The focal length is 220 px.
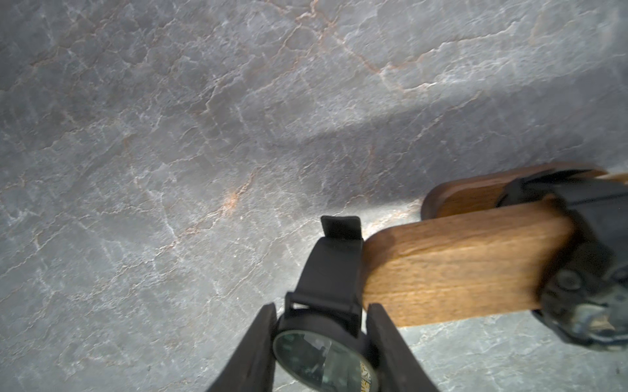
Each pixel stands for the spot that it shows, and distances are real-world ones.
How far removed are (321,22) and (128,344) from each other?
13.08 inches

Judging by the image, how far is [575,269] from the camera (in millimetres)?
90

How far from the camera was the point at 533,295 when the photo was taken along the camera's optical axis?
106 millimetres

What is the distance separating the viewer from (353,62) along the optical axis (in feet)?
0.550

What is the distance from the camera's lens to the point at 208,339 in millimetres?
216

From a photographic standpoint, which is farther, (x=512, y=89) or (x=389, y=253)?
(x=512, y=89)

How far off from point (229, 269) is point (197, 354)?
0.311 ft

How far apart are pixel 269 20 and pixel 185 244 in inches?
7.44

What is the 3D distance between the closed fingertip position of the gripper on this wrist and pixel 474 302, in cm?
7.8

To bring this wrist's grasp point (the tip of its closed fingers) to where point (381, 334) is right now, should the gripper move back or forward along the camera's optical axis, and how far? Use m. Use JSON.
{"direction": "back", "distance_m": 0.020}

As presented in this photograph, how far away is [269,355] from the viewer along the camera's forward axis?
0.262ft

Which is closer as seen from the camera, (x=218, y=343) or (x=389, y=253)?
(x=389, y=253)

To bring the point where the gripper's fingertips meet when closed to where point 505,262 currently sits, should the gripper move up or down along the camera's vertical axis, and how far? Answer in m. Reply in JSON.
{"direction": "up", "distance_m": 0.021}

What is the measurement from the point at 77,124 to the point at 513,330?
0.416 metres

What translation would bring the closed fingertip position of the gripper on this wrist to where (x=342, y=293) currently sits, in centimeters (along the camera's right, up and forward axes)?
(0.9, 1.7, -1.6)

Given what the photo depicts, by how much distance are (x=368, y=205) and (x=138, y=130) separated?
0.203 meters

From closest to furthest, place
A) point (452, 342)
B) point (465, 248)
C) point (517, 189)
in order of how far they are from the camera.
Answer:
point (465, 248)
point (517, 189)
point (452, 342)

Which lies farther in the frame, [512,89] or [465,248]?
[512,89]

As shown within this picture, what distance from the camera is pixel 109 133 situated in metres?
0.188

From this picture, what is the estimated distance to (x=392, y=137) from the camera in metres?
0.174

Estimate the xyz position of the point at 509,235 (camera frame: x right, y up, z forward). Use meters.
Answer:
(0.085, -0.017, 0.097)

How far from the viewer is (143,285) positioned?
0.210 meters

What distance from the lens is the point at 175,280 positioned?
207mm

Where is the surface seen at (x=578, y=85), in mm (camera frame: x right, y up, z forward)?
(192, 74, 161)

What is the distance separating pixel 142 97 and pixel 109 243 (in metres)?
0.130

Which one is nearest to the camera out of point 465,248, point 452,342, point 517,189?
point 465,248

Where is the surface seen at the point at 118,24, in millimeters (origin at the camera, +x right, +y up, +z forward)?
(-156, 125, 174)
